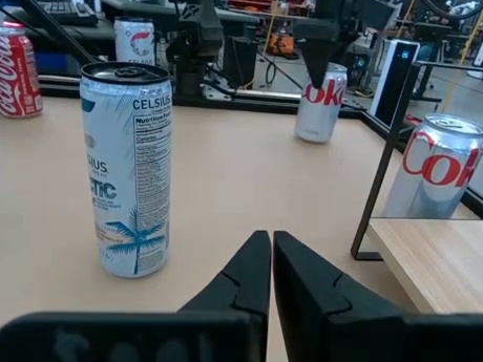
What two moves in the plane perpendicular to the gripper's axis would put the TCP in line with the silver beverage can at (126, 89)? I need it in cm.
Go 7.8 cm left and 3.9 cm up.
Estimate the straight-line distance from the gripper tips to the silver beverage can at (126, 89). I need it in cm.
Close to 14.0 cm.
